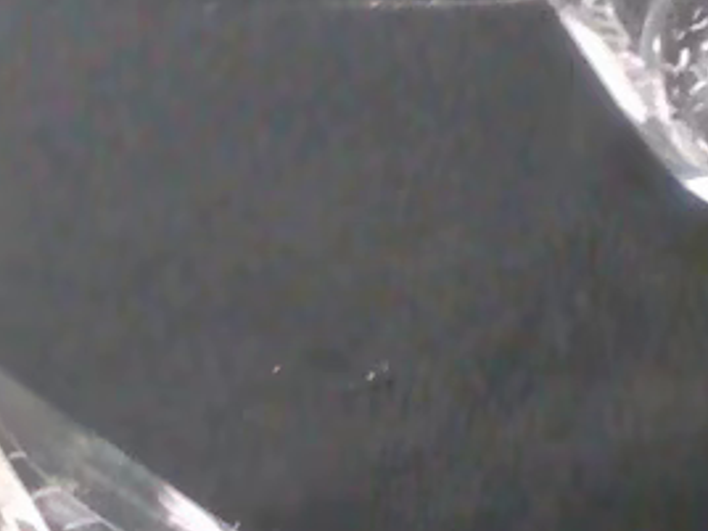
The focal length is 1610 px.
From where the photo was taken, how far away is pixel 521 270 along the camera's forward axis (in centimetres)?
25.3

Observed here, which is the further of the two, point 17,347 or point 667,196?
point 17,347

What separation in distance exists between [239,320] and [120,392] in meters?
0.03

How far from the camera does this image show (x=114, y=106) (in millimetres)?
339

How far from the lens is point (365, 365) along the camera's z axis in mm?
260

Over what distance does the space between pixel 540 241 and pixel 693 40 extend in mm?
57

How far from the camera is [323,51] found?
31.2 cm

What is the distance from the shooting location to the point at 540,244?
254mm

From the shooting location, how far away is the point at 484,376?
0.807ft

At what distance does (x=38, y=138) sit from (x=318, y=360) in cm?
11.1

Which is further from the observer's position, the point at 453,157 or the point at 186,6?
the point at 186,6

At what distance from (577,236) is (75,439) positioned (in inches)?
4.29

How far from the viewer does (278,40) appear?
1.053ft

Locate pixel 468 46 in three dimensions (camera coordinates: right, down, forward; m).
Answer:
(0.021, -0.039, 0.290)

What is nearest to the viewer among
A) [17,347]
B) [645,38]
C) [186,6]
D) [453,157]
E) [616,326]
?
[645,38]

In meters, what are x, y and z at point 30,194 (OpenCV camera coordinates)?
(-0.067, -0.015, 0.339)

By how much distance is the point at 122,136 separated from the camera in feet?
1.09

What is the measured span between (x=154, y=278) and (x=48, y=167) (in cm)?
5.2

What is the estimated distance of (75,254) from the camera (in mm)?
319

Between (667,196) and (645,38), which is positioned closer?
(645,38)

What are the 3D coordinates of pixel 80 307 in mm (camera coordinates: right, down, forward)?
(-52, 8, 309)

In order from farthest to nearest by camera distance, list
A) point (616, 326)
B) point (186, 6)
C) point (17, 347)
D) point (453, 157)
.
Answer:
point (186, 6), point (17, 347), point (453, 157), point (616, 326)
